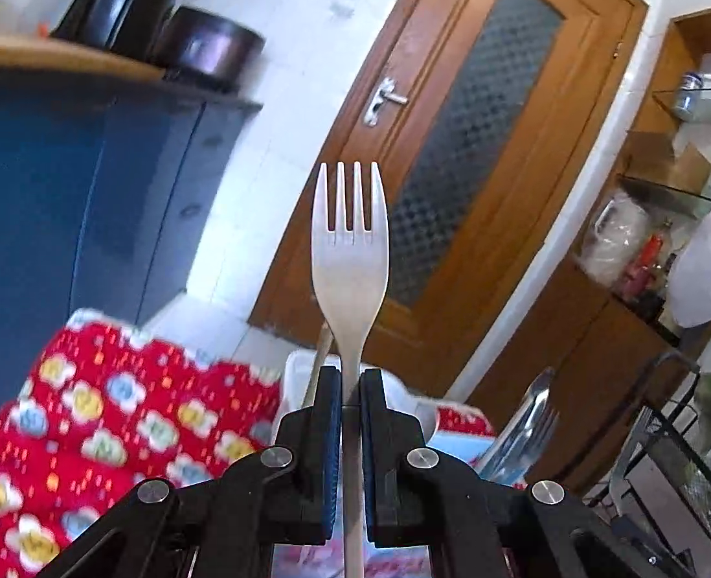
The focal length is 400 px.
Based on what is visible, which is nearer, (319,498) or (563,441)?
(319,498)

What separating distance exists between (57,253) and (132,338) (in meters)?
0.37

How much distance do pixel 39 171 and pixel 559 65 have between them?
5.038ft

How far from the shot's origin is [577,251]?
3.985 ft

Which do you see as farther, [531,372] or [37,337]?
[531,372]

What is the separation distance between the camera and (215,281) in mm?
1500

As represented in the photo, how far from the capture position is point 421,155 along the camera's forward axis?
51.50 inches

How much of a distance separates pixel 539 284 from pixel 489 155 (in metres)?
0.52

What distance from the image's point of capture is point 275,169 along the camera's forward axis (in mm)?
1338

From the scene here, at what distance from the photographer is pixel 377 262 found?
4.76 inches

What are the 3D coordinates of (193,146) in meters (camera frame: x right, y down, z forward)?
(-0.434, -0.378, 0.965)

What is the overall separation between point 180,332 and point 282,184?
628 millimetres

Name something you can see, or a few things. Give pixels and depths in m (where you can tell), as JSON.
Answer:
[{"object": "red cloth", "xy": [102, 415], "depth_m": 0.289}, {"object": "pale fork", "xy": [350, 246]}]

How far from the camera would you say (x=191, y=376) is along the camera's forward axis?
385 millimetres

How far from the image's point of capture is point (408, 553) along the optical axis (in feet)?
0.72

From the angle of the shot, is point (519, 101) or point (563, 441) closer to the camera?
point (563, 441)

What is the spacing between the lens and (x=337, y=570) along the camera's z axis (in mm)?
222

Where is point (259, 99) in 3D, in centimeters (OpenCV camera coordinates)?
(-33.3, -65.2, 124.6)
